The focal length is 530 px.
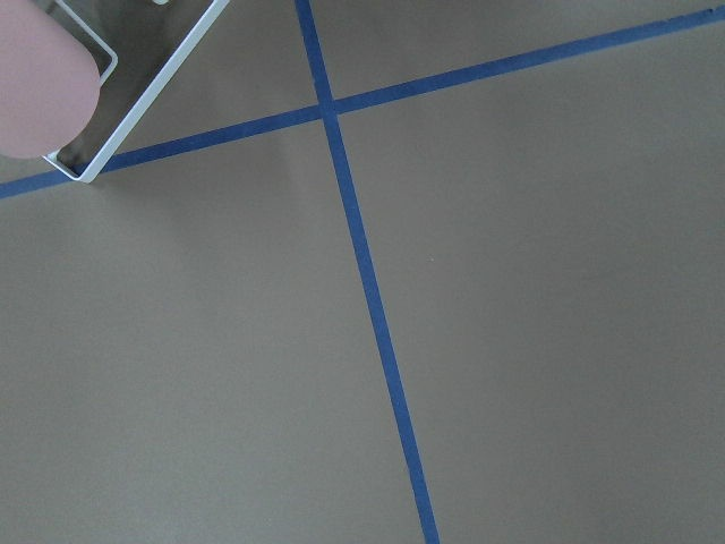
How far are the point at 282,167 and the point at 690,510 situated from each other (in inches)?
14.74

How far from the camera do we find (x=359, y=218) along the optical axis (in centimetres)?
36.1

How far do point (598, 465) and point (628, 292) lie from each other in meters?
0.123

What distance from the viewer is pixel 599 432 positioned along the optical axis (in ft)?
1.206

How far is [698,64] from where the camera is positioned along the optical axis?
35.6cm

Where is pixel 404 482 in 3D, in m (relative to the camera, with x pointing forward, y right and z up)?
(0.369, 0.030, -0.146)

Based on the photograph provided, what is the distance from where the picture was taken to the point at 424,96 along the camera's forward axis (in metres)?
0.357

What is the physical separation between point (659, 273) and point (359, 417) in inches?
9.07

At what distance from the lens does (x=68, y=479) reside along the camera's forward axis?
36.9 cm

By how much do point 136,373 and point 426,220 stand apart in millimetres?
227

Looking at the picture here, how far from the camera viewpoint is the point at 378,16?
355 millimetres

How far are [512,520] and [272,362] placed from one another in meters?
0.203

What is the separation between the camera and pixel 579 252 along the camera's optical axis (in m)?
0.362

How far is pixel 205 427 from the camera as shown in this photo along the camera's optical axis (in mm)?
367

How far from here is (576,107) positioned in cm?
35.7

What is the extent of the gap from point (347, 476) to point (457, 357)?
11.4 centimetres

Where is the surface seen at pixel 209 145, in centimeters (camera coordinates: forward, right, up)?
(35.8, -10.5, 8.8)

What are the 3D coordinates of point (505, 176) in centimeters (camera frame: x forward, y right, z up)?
(35.9, 9.8, 6.7)
